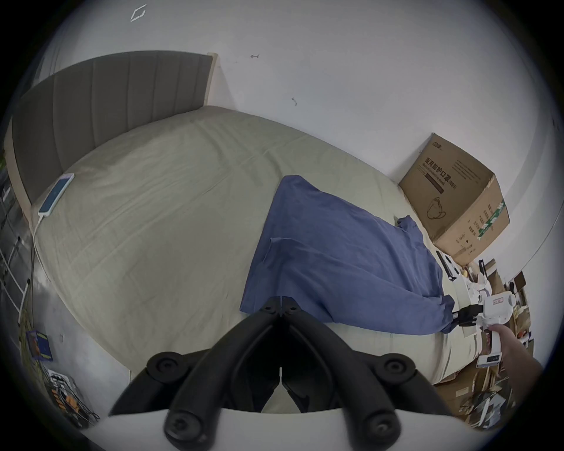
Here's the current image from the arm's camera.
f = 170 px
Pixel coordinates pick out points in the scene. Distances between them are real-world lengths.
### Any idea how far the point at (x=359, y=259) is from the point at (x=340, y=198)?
About 0.194 m.

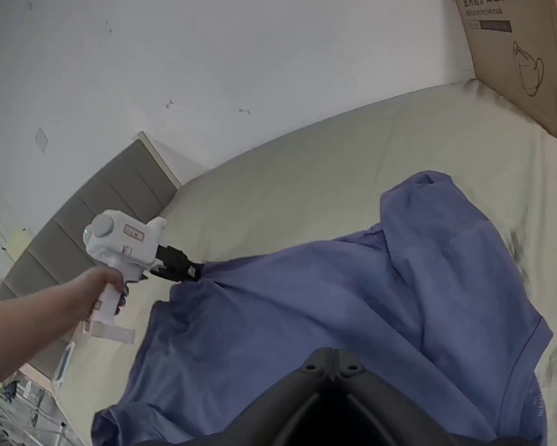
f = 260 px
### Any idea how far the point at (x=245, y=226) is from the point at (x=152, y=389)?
About 0.378 m.

